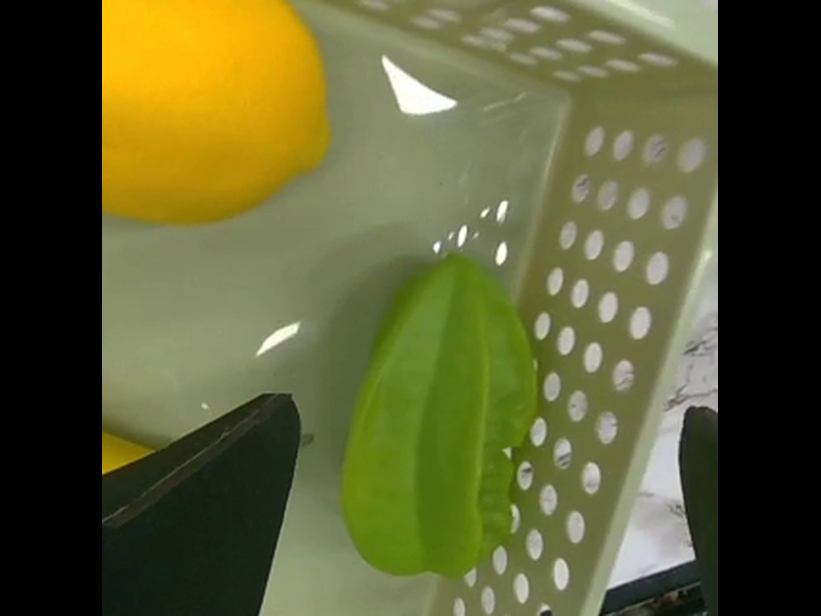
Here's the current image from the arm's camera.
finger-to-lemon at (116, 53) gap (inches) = 3.9
